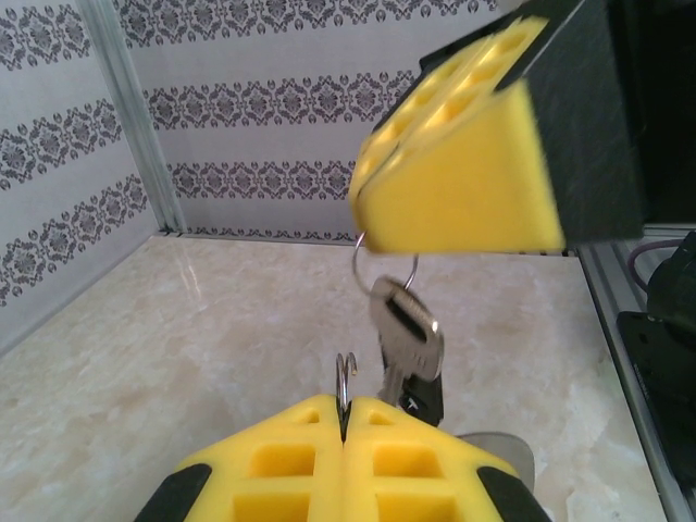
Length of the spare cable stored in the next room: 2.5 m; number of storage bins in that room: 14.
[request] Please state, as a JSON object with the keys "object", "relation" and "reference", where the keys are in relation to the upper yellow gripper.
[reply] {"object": "keys", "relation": "under", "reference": "upper yellow gripper"}
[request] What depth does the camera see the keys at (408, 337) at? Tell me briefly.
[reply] The keys at (408, 337) sits about 10.3 cm away.
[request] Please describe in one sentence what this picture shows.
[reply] Two yellow and black robotic grippers are seen above a beige marbled surface, with keys hanging on a ring from the upper gripper and a small metal hook held by the lower one, in front of light walls with dark ornamental bands.
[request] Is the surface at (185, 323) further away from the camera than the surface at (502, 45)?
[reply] Yes
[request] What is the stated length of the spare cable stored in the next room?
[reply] The stated length of the spare cable is 2.5 m.
